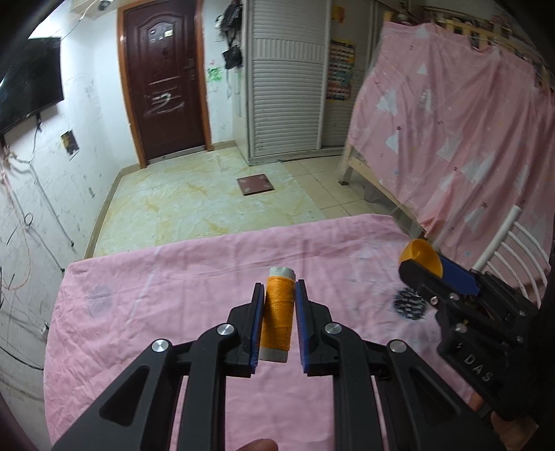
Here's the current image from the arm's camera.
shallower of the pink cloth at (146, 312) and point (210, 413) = point (210, 413)
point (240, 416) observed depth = 14.0 cm
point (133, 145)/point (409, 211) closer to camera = point (409, 211)
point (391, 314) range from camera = 21.5 cm
